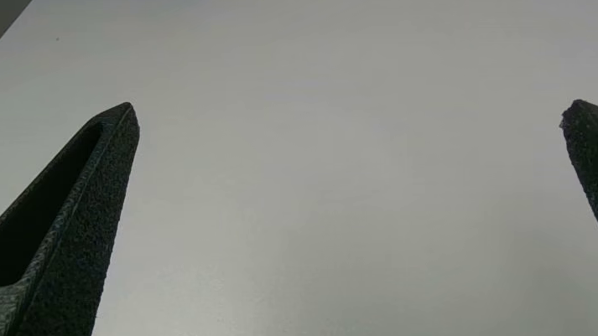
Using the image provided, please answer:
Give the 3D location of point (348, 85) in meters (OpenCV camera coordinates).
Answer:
(0.032, -0.054, 0.345)

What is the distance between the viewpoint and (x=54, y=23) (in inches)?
18.01

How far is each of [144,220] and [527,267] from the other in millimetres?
188

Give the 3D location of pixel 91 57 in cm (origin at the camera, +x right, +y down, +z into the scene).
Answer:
(-15.7, -8.5, 41.0)

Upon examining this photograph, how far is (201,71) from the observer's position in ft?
1.24

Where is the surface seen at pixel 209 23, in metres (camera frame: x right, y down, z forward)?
(-0.071, -0.116, 0.425)

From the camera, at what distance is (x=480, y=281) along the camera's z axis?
0.24 m

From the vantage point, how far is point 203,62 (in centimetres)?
38.5

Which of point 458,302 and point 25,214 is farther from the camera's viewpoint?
point 458,302

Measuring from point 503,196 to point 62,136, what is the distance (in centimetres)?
26.5

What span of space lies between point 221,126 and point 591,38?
252 mm

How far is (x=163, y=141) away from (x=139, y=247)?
0.255ft

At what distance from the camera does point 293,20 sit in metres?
0.41

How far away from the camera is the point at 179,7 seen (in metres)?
0.45

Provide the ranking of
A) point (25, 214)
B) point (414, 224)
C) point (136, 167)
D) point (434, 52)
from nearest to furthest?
point (25, 214) < point (414, 224) < point (136, 167) < point (434, 52)

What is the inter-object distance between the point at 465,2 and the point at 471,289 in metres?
0.25

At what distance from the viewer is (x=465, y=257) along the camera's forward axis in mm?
245

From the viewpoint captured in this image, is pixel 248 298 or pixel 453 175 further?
pixel 453 175

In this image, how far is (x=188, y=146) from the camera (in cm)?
32.3

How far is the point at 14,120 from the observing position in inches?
14.30

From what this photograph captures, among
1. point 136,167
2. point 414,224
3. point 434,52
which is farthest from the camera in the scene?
point 434,52

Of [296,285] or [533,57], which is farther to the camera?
[533,57]

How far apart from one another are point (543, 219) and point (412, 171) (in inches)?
2.67
